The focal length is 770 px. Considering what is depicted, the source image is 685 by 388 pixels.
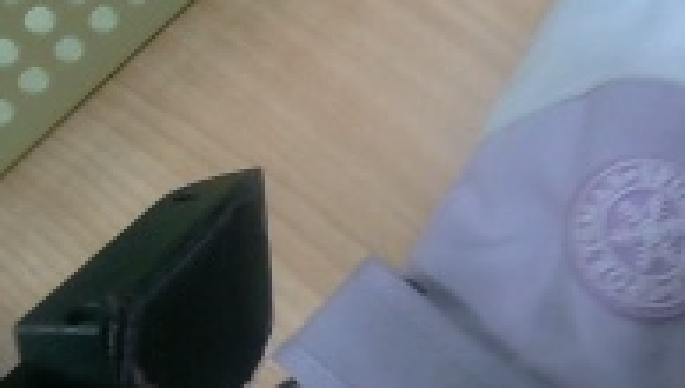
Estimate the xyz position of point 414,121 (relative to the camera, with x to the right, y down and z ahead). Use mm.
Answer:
(24, -23, 247)

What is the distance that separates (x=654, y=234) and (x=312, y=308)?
0.12 metres

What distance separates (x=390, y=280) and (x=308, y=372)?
22 mm

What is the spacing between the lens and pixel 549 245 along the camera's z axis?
0.467 ft

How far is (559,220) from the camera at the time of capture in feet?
0.47

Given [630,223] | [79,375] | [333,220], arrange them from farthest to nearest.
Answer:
[333,220]
[630,223]
[79,375]

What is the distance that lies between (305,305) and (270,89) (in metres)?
0.08

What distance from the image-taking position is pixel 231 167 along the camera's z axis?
0.26 m

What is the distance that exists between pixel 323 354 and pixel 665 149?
73 millimetres

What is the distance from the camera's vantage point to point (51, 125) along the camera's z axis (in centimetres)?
28.6

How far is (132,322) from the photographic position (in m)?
0.07

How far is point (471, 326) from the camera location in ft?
0.47

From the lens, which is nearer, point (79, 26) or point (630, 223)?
point (630, 223)

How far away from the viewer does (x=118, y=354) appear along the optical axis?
6.9 cm

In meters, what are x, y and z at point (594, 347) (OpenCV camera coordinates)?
(0.044, 0.027, 0.130)

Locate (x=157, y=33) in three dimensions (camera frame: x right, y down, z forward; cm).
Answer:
(-6.6, -5.9, 29.7)

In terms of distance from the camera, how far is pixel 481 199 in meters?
0.16

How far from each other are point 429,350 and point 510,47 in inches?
5.59

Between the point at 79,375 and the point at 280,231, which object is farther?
the point at 280,231

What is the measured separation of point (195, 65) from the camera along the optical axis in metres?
0.28

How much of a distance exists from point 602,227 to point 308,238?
0.393ft

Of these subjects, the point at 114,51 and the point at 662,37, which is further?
the point at 114,51

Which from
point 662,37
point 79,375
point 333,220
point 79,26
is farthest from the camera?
point 79,26
